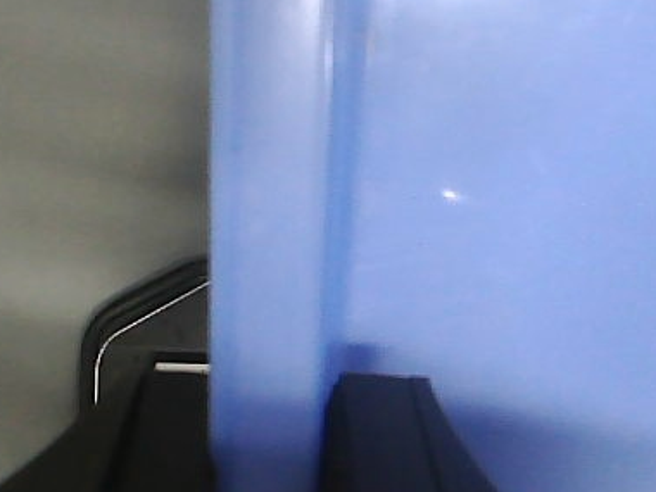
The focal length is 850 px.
> Length of the straight line joining point (49, 189) and point (353, 211)? (in cm)
87.2
> Length of the straight line joining point (57, 208) and point (232, 187)? (in cm)
89.2
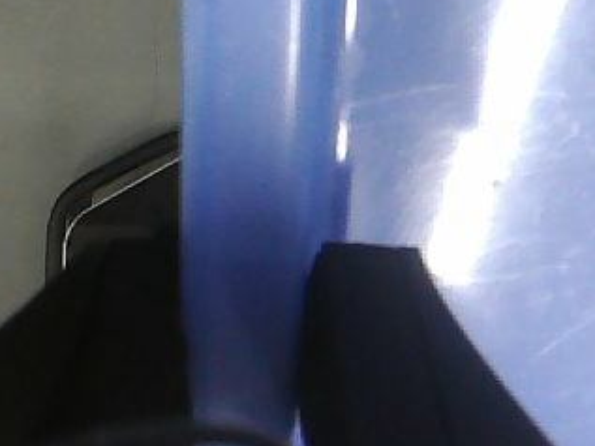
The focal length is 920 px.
> Length of the straight line joining point (66, 34) and point (243, 160)? (in cm)
92.8
> Length of the straight line joining point (38, 193) and point (261, 118)? (in cm)
96.9
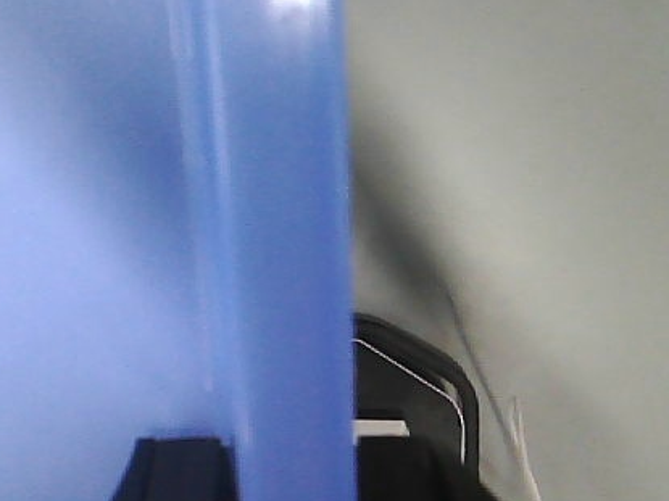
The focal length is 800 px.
> Length of the straight line joining point (197, 371) and point (126, 355)? (in cm)
1.4
> Length of the straight line joining point (79, 369) and point (534, 208)? (in cm)
84.5
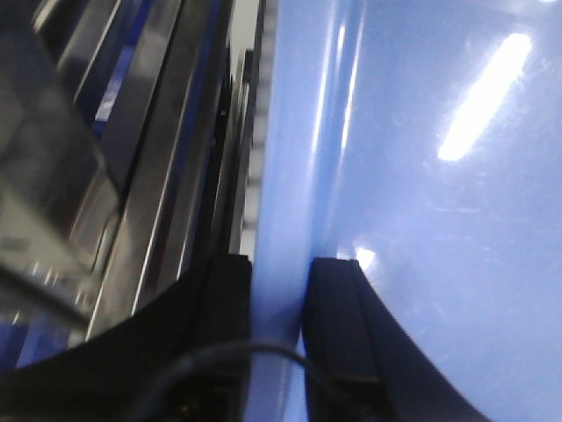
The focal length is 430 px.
> Length of the straight line joining point (156, 47) and point (299, 301)? (in cm)
32.3
> Length of the straight line joining point (428, 41) and point (439, 202)? (in cm)
5.3
